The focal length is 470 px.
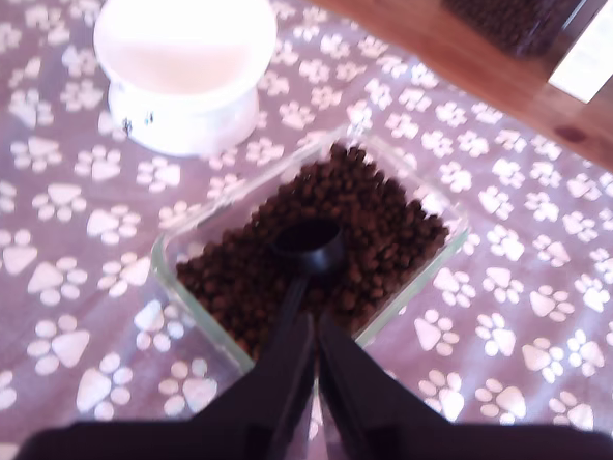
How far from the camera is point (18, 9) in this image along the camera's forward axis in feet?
1.38

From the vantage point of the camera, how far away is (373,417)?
7.9 centimetres

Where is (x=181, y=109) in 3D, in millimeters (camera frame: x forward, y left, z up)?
(327, 87, 84)

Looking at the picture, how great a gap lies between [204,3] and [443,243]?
10.37 inches

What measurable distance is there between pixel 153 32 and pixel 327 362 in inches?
13.92

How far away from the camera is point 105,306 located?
0.28 m

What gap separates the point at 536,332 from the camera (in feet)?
1.13

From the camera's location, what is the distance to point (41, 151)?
0.34 meters

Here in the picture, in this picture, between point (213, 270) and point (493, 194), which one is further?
point (493, 194)

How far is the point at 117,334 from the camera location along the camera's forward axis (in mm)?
276

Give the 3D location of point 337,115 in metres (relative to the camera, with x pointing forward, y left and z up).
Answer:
(0.429, -0.028, 0.105)

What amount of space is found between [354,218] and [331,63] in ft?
0.77

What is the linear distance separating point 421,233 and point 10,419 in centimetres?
25.8

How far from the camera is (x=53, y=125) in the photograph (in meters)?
0.35

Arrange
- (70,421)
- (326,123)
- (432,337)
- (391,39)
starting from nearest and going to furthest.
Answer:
(70,421) → (432,337) → (326,123) → (391,39)

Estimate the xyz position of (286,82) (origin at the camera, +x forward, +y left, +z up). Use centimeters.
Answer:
(44.7, 1.9, 14.1)

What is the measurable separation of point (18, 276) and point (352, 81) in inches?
13.00

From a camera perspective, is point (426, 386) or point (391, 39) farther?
point (391, 39)

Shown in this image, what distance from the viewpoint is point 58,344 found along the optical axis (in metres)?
0.27

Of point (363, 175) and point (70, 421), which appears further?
point (363, 175)

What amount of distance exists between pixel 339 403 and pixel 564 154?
0.47m

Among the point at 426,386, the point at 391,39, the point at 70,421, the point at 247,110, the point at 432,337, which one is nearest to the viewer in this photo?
the point at 70,421

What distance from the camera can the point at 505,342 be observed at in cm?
33.5
